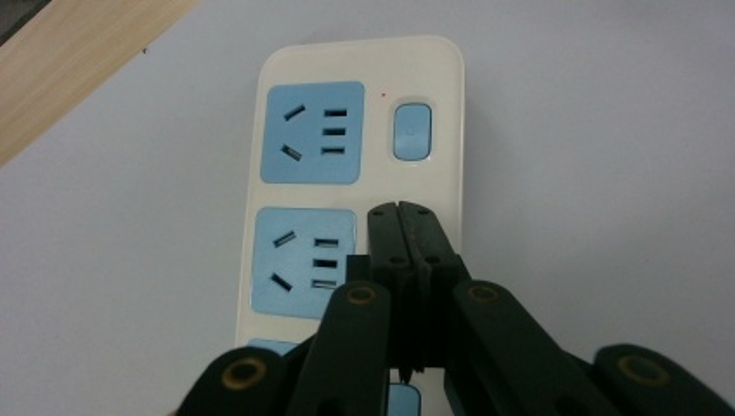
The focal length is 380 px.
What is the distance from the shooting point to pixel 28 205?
189mm

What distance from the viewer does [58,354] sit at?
0.172 m

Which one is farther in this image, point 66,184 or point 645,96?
point 66,184

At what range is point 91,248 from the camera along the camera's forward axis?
0.176 m

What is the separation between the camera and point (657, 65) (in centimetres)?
13.1

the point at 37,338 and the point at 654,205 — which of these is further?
the point at 37,338

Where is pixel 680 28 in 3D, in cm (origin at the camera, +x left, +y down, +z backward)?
(-11.0, -6.3, -13.1)

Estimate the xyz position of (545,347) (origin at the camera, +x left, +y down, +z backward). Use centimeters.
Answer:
(-2.7, 2.1, -5.7)

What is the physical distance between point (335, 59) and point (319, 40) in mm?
45

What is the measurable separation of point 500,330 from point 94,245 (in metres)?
0.189

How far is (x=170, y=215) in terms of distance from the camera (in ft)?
0.552

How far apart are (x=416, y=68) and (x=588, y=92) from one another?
66mm

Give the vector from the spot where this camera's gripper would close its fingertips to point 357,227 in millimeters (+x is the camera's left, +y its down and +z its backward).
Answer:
(13, -1, -3)

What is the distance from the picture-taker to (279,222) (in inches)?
4.82

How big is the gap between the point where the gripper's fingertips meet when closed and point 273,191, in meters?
0.044

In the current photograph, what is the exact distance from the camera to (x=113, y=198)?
0.177 meters

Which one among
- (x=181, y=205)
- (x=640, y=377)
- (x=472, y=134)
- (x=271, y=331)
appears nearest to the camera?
(x=640, y=377)

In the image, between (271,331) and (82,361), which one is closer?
(271,331)

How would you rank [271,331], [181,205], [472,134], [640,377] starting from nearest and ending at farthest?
[640,377], [271,331], [472,134], [181,205]

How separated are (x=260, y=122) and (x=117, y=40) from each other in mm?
161

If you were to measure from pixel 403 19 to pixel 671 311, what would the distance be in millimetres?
144

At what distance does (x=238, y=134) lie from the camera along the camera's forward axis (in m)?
0.166

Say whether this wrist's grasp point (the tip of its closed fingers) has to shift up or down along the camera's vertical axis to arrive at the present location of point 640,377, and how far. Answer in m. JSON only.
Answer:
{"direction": "down", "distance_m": 0.017}

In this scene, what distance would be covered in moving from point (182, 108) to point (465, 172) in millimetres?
132

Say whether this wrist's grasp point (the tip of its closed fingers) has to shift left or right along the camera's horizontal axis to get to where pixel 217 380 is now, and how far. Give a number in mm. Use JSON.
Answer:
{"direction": "left", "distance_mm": 31}

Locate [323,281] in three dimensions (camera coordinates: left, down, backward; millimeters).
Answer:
(14, 23, -117)

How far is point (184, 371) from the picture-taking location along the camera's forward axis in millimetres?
156
